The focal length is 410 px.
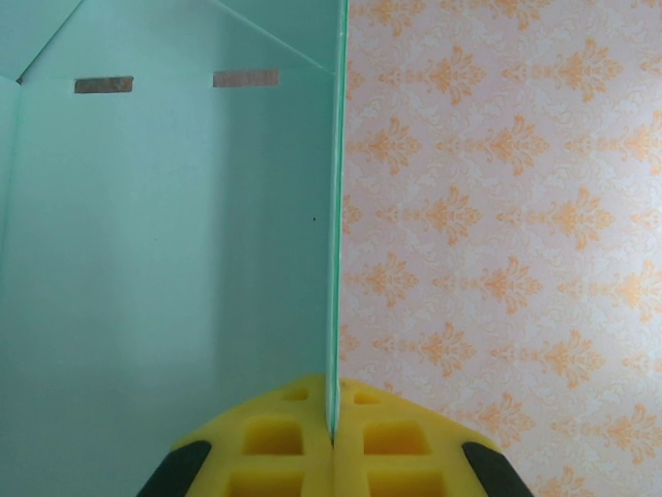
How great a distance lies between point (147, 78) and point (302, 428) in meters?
0.113

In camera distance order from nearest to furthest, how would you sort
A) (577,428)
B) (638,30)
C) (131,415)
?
(131,415), (638,30), (577,428)

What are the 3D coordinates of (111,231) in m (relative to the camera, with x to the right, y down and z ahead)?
(-0.066, -0.004, 0.118)

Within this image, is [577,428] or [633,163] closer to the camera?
[633,163]

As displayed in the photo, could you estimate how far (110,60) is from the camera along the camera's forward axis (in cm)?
12.5

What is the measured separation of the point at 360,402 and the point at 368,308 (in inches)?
14.24

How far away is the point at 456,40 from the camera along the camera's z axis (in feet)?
1.342

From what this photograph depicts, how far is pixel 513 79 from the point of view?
0.401m

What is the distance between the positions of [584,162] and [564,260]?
9.8 cm

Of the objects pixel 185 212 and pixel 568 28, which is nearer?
pixel 185 212

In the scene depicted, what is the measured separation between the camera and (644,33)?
0.375 m

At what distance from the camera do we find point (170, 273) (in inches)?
4.55

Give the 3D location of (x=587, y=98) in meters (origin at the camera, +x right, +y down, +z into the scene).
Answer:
(0.244, -0.142, 0.389)

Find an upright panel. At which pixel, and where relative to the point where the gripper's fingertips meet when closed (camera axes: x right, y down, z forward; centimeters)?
(166, 259), offset (-4.9, -3.1, 2.3)

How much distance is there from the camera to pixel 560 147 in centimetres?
39.6

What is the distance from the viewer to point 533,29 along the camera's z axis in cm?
39.4

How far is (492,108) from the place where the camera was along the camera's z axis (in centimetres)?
40.7

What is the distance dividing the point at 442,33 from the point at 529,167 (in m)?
0.163
